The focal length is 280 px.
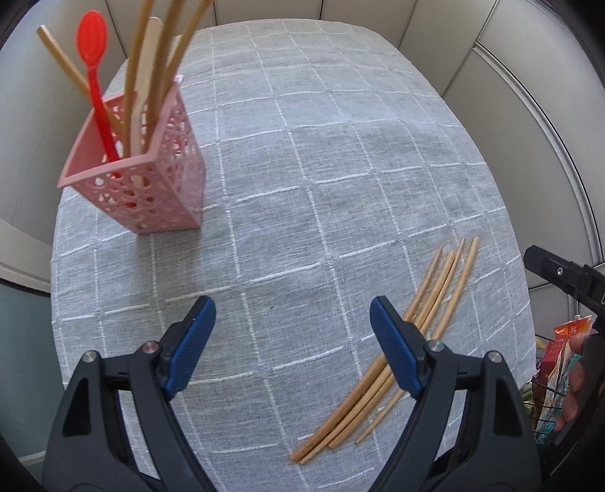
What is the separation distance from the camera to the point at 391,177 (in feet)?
0.698

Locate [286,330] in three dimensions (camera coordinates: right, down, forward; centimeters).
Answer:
(-0.4, 6.8, 16.3)

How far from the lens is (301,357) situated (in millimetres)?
157

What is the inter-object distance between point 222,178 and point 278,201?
5.6 cm

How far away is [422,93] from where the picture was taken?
10.95 inches

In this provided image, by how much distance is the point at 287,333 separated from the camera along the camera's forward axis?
162 millimetres

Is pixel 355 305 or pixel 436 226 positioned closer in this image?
pixel 355 305

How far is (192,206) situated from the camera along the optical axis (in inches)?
6.58

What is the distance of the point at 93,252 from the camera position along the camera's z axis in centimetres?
16.4

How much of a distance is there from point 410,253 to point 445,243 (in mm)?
47

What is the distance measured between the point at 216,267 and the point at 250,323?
4.9 centimetres

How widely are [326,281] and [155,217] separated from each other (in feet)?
0.456

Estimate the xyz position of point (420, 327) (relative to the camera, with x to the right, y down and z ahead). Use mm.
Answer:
(110, 76, 166)

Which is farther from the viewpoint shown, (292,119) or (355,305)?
(292,119)

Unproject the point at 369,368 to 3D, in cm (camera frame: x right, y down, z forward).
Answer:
(6.2, 10.3, 15.7)

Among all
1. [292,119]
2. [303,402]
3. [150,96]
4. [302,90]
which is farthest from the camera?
[302,90]

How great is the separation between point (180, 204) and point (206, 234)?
0.045 m

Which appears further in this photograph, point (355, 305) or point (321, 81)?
point (321, 81)

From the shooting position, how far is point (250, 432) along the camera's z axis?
13.3 centimetres

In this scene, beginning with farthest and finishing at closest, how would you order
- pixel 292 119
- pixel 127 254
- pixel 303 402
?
pixel 292 119
pixel 127 254
pixel 303 402

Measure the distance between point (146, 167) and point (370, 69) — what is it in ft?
1.178

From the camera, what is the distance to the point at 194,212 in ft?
0.557

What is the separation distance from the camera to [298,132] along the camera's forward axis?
0.222 m
